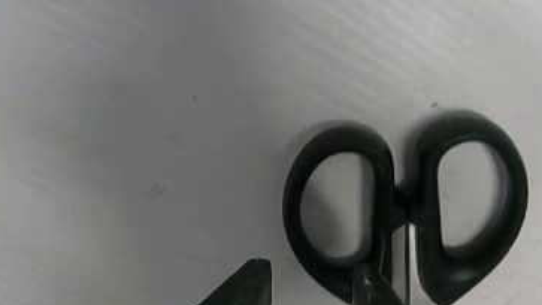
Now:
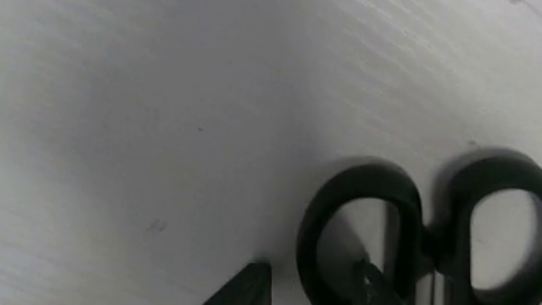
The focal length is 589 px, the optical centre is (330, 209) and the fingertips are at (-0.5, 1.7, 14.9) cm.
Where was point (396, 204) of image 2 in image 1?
[370, 158]
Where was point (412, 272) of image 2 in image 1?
[388, 225]
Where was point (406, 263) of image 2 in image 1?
[382, 217]
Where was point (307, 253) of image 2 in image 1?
[292, 211]
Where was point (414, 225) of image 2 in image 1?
[387, 183]
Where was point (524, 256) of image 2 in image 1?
[487, 212]
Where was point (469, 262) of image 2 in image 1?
[439, 219]
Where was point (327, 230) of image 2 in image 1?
[309, 187]
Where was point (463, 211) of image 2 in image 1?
[429, 163]
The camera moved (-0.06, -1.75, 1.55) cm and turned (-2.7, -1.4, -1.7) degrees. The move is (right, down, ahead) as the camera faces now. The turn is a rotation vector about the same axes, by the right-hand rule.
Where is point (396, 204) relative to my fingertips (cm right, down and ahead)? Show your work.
In image 1: (370, 158)
Lens distortion: small
With the camera's turn undone = (370, 158) rotated by (2.7, 1.4, 1.7) degrees = (387, 131)
Parallax in y = 131 - 204 = -73 px
Pixels from centre = 131 - 209 = -78 px
Depth = (focal length × move down - pixels from centre × move ahead) / parallax = (589 × (-1.75) - (-78) × 1.55) / (-73) = (-1030.75 - (-120.9)) / (-73) = -909.85 / (-73) = 12.5 cm
Right of the camera = (x - centre x) × depth / focal length = (396 - 330) × 12.5 / 589 = 1.4 cm
Down from the camera = (y - centre y) × depth / focal length = (204 - 209) × 12.5 / 589 = -0.1 cm
From the fingertips = (right, down, depth) - fingertips = (1.4, -0.1, 12.5) - (-0.5, 1.7, 14.9) = (1.9, -1.8, -2.4) cm
Would closing now pinch that exact spot? no
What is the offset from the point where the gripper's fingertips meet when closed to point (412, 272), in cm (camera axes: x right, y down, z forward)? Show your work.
In image 1: (388, 225)
Lens distortion: small
With the camera's turn undone = (388, 225) rotated by (2.7, 1.4, 1.7) degrees = (402, 199)
Parallax in y = 199 - 272 = -73 px
Pixels from centre = 199 - 209 = -10 px
Depth = (focal length × move down - pixels from centre × move ahead) / parallax = (589 × (-1.75) - (-10) × 1.55) / (-73) = (-1030.75 - (-15.5)) / (-73) = -1015.25 / (-73) = 13.9 cm
Right of the camera = (x - centre x) × depth / focal length = (412 - 330) × 13.9 / 589 = 1.9 cm
Down from the camera = (y - centre y) × depth / focal length = (272 - 209) × 13.9 / 589 = 1.5 cm
From the fingertips = (right, down, depth) - fingertips = (1.9, 1.5, 13.9) - (-0.5, 1.7, 14.9) = (2.4, -0.2, -1.0) cm
Would closing now pinch that exact spot? maybe
